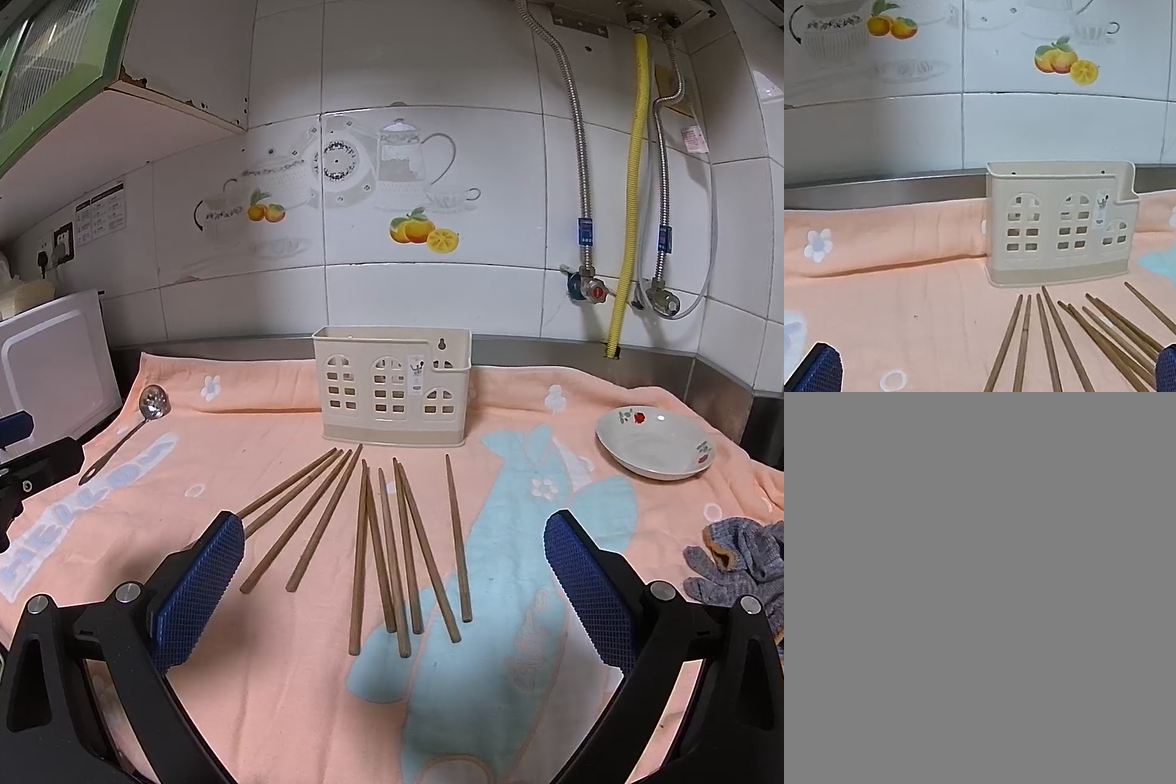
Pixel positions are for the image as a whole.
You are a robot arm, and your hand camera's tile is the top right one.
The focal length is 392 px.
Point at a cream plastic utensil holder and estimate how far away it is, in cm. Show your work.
Position in the image: (1059, 234)
Endpoints: (1062, 161), (1062, 281)
Size in pixels = 281 - 161 = 120 px
Physical size: about 15.4 cm
Distance = focal length * physical size / size in pixels = 392 * 15.4 / 120 = 50.3 cm
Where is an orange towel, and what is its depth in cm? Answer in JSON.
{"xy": [900, 310], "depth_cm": 43.0}
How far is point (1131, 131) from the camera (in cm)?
57.9
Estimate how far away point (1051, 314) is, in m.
0.431
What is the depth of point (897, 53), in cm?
45.7
